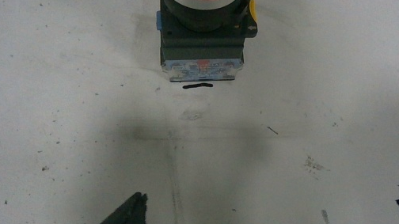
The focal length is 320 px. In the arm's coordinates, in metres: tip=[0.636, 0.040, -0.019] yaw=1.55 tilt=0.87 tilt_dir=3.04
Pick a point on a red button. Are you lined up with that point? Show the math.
Red button: at (201, 0)
Where the gripper would land if lowered straight down: (241, 205)
Gap right in the image ≈ -0.021 m
Gap up in the image ≈ 0.054 m
Image right, in the arm's axes = (cos(yaw), sin(yaw)) = (cos(1.55), sin(1.55)) = (0.021, 1.000)
Image up, in the arm's axes = (-sin(yaw), cos(yaw)) = (-1.000, 0.021)
Move = gap right * image right + gap up * image up = -0.021 * (0.021, 1.000) + 0.054 * (-1.000, 0.021) = (-0.054, -0.020) m
Goal = tip + move = (0.636, 0.040) + (-0.054, -0.020) = (0.582, 0.020) m
Length of the move = sqrt((-0.054)^2 + (-0.020)^2) = 0.058 m
Lined up (within 0.02 m)? 0.058 >= 0.02, so no
